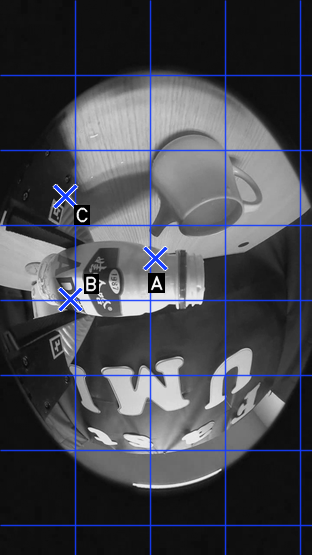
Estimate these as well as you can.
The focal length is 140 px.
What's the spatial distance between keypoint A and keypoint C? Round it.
8 cm.
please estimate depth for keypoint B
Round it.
9 cm.
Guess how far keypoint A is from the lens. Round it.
8 cm.
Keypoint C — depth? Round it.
6 cm.
